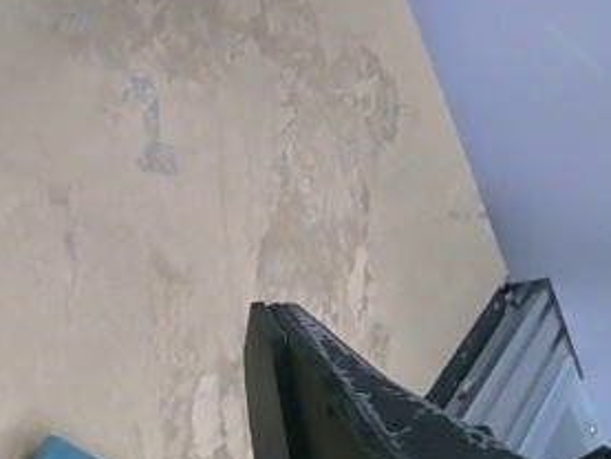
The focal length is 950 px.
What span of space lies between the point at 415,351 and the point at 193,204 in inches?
9.54

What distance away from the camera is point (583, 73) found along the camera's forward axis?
0.80m

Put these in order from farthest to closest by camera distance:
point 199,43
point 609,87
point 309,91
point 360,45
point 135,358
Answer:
point 609,87
point 360,45
point 309,91
point 199,43
point 135,358

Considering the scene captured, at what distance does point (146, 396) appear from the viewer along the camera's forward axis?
18.53 inches

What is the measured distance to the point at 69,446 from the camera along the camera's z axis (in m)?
0.41

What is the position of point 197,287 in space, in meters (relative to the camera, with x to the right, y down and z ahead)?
(-0.060, 0.031, 0.515)

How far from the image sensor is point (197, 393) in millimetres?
502

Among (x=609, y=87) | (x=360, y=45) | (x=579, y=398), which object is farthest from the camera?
(x=579, y=398)

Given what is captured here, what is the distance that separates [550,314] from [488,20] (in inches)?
10.40

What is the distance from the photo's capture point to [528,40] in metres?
0.80

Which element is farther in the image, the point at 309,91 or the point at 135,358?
the point at 309,91

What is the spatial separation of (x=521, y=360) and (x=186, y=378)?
0.41 m

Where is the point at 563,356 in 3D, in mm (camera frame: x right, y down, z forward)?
(219, 109, 896)

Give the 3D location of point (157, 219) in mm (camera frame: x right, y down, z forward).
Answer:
(-79, -5, 498)

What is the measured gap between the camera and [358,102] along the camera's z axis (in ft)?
2.26

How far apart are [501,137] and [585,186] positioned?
7.7 centimetres

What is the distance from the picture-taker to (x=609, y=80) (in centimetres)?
79.1

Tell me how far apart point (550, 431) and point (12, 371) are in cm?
55.7

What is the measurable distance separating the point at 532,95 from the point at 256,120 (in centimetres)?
32.3

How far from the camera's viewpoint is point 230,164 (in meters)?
0.56

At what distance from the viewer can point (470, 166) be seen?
2.879ft

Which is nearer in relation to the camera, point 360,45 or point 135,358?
point 135,358

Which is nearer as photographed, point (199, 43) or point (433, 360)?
point (199, 43)
